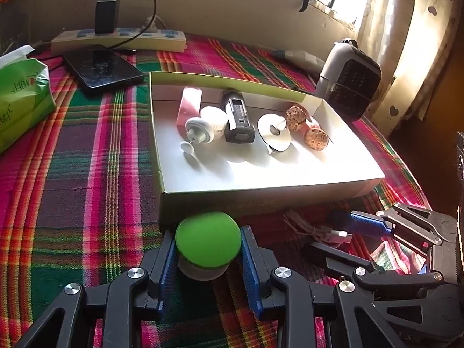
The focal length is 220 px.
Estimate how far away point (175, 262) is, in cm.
9.6
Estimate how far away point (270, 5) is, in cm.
41.8
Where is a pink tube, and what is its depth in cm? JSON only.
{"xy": [189, 105], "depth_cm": 18.5}
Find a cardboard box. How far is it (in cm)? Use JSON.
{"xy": [271, 196], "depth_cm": 13.2}
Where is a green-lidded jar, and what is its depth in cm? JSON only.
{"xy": [207, 249], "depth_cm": 9.8}
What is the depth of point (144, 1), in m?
0.355
